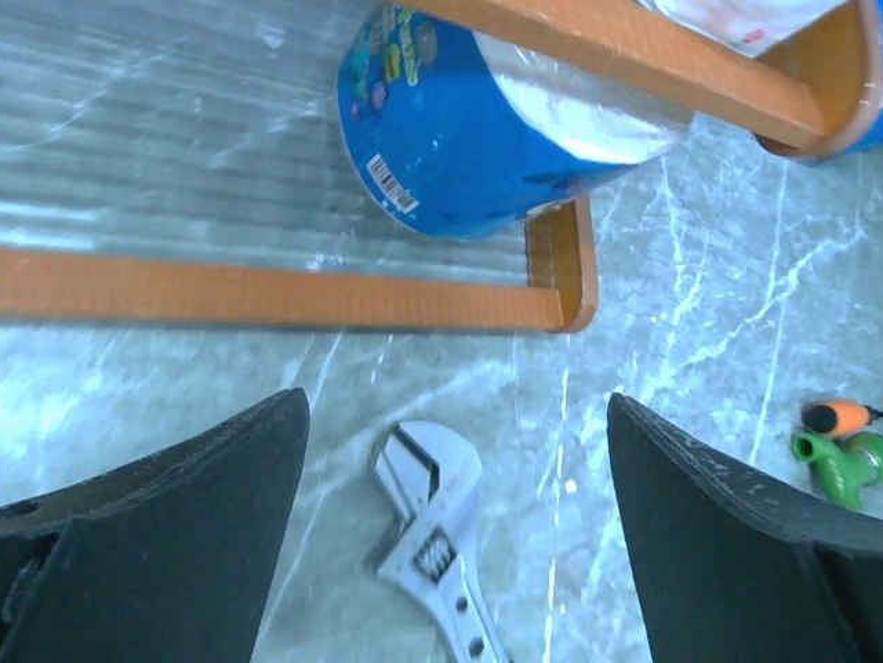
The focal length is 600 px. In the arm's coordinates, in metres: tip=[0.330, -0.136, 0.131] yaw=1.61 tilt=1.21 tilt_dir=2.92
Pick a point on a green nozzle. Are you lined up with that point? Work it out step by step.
Green nozzle: pixel (853, 463)
Going straight down, the gripper lands at: (301, 431)
Gap right in the image: about 0.396 m
Gap up in the image: about -0.004 m
Image right, in the arm's axes = (cos(yaw), sin(yaw)) = (cos(1.61), sin(1.61)) = (-0.039, 0.999)
Image up, in the arm's axes = (-sin(yaw), cos(yaw)) = (-0.999, -0.039)
Move = gap right * image right + gap up * image up = 0.396 * (-0.039, 0.999) + (-0.004) * (-0.999, -0.039) = (-0.011, 0.396) m
Target = tip + move = (0.330, -0.136) + (-0.011, 0.396) = (0.319, 0.260) m
Length of the move = sqrt((-0.011)^2 + 0.396^2) = 0.396 m
Lined up (within 0.02 m)? 0.396 >= 0.02, so no
